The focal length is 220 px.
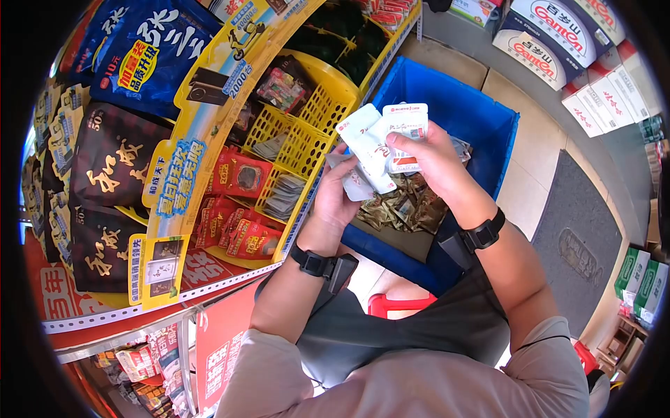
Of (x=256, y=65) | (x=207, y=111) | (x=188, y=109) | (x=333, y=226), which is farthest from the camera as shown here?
(x=333, y=226)

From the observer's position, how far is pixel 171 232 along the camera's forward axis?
0.759 ft

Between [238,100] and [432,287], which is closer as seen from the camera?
[238,100]

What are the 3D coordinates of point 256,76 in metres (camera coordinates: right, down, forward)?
(-0.135, -0.191, 0.255)

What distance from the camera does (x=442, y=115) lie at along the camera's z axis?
712 millimetres

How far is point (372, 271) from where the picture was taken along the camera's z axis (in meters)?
0.882

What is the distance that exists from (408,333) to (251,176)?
57.6cm

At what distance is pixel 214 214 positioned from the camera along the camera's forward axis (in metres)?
0.521

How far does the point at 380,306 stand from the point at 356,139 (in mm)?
699

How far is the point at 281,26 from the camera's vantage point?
0.228 m

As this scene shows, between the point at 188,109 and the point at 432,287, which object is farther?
the point at 432,287

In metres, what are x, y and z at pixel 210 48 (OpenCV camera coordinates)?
(-0.162, -0.185, 0.163)

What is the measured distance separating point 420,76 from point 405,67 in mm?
57

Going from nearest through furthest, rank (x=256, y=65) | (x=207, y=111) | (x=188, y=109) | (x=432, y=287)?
(x=188, y=109), (x=207, y=111), (x=256, y=65), (x=432, y=287)

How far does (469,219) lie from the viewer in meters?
0.270

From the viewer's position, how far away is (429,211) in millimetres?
793

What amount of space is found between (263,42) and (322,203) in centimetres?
27.1

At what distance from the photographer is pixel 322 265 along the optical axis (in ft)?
1.075

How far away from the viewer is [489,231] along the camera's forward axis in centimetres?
25.4

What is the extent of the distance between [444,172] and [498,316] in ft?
0.997

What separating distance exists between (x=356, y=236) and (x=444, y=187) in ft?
1.446

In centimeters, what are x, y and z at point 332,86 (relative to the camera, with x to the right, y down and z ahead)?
(-4.9, -37.5, 60.6)
